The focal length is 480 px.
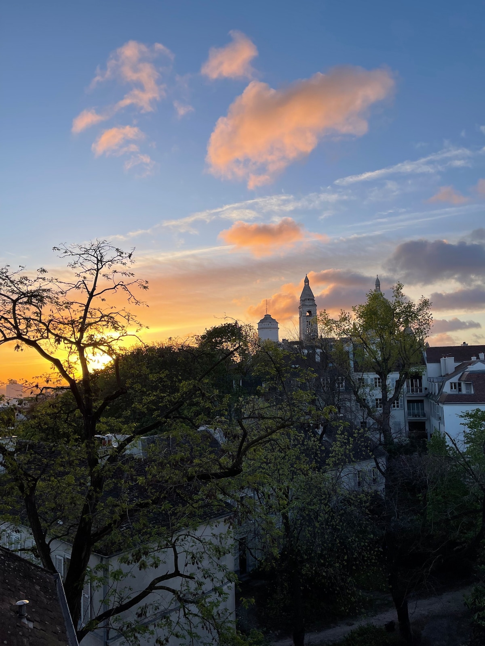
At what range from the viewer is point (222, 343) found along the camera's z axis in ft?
112

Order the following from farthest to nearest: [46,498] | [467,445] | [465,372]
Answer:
[465,372]
[467,445]
[46,498]

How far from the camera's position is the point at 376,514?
26031 mm

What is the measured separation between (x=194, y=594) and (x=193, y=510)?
6.67ft

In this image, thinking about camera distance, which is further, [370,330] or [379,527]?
[370,330]

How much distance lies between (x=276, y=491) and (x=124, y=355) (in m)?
7.89

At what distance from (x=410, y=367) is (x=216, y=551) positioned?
3142 centimetres

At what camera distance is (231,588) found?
1881cm

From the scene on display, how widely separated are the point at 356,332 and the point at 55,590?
31.2m

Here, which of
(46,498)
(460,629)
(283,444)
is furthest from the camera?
(460,629)

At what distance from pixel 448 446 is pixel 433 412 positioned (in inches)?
1136

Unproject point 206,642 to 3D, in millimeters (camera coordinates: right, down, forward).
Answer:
(-1220, 10910, 16453)

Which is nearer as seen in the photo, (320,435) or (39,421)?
(39,421)

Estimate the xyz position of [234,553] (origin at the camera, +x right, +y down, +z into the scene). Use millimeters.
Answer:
(-325, 9051, 18938)

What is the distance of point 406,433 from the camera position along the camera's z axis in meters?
46.9

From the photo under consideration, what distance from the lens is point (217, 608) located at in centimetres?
1761

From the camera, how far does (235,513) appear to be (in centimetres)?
1362

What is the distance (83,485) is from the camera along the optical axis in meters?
13.3

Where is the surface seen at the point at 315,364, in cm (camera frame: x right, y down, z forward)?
(637, 364, 4238)

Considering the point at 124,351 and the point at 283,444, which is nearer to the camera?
the point at 124,351

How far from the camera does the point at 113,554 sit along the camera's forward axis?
14438 mm

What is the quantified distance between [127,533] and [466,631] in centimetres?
1712

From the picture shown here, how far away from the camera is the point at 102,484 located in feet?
39.3
